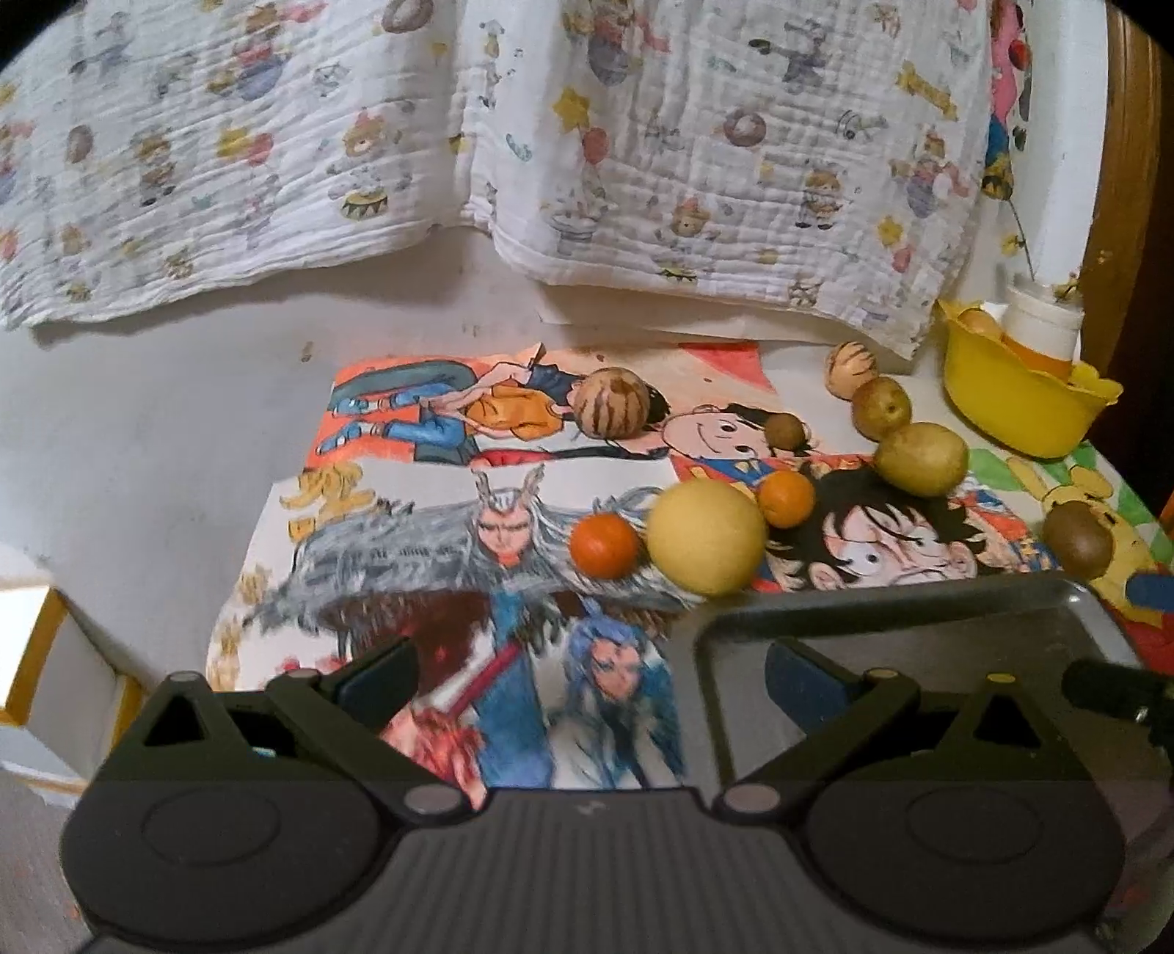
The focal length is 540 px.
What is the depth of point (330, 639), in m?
0.211
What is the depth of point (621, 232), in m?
0.352
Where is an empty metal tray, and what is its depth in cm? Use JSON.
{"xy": [917, 607], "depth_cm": 25.1}
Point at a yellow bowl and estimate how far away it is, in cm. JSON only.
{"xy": [1020, 399], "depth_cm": 36.5}
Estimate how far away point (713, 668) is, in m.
0.231
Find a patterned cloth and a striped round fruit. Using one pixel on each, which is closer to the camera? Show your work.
Patterned cloth: at (514, 147), depth ≈ 28.8 cm
Striped round fruit: at (612, 402), depth ≈ 35.3 cm
Compare the depths: 28.8 < 35.3
Closer to the camera: patterned cloth
